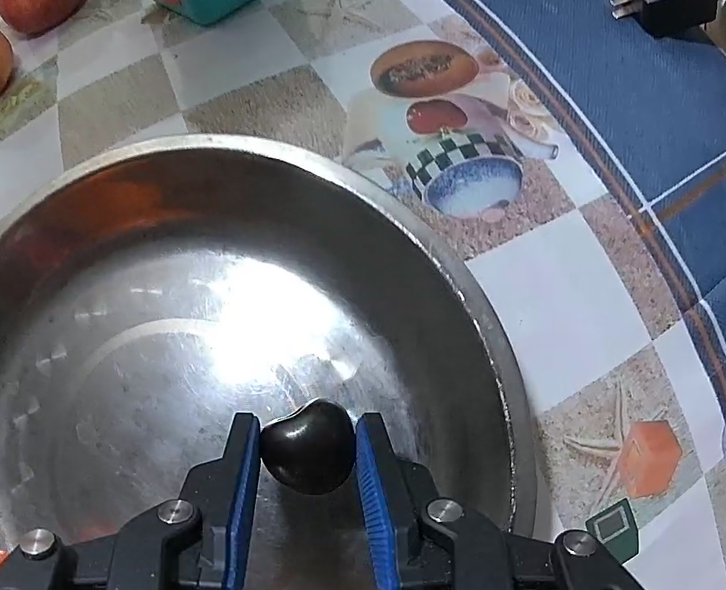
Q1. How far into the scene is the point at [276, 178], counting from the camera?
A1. 15 centimeters

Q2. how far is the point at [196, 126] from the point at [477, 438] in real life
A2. 17 centimeters

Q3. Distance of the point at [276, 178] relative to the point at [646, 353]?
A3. 15 centimeters

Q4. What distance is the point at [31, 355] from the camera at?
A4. 16 centimeters

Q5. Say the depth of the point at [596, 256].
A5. 17 centimeters

